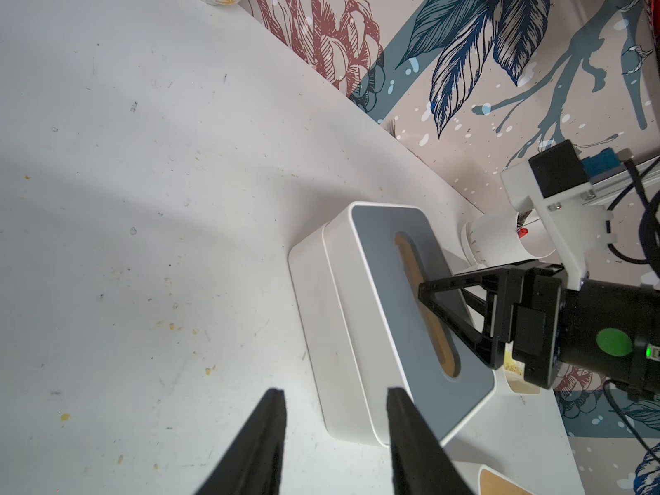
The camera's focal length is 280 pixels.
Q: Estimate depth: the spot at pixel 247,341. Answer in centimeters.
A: 23.5 cm
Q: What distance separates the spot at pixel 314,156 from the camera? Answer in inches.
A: 14.9 in
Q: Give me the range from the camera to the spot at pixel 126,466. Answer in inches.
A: 6.6 in
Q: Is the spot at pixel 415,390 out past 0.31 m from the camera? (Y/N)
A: N
